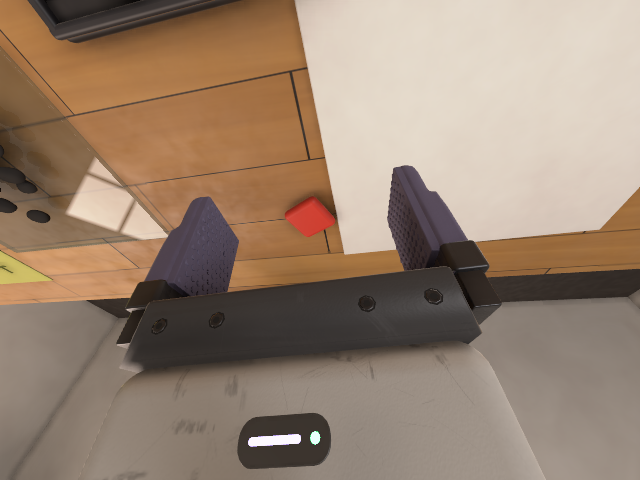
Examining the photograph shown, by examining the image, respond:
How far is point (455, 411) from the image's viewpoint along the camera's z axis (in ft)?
0.147

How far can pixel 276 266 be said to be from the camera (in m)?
0.394

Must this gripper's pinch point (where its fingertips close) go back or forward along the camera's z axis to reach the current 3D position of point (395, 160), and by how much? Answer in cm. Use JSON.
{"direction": "forward", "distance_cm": 11.2}

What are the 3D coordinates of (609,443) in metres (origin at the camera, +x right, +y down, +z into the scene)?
(1.614, 1.135, 1.266)

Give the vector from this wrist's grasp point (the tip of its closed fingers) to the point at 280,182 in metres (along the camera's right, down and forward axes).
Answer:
(-0.039, -0.051, 0.141)

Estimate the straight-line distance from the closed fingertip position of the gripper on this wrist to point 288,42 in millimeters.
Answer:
146

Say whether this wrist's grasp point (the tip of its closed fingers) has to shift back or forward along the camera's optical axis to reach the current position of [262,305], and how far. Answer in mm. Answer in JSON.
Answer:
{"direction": "back", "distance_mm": 63}

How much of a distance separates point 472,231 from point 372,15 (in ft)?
0.893

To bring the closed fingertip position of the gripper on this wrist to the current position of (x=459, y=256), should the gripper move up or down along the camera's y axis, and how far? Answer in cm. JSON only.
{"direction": "down", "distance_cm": 2.3}

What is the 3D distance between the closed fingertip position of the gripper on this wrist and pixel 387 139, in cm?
14.8

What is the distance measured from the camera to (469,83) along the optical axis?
0.624 feet

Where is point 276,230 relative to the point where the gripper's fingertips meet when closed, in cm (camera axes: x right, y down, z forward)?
(-5.5, 0.4, 20.0)

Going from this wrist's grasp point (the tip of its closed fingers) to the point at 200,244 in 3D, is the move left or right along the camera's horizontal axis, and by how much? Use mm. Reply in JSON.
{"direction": "left", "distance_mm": 47}

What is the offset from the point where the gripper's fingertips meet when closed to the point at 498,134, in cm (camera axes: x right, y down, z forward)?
(18.0, -8.4, 8.9)

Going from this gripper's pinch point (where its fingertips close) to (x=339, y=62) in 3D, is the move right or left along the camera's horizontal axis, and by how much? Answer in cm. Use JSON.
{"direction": "right", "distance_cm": 2.4}

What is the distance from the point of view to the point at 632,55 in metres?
0.173

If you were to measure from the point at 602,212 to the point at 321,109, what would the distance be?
365mm

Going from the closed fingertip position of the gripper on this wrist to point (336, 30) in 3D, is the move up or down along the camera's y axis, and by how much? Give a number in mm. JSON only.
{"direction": "up", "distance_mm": 139}

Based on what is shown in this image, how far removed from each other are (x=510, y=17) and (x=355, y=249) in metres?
0.268

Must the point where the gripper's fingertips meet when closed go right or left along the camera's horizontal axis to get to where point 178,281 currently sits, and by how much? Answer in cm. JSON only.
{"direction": "left", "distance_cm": 4.7}
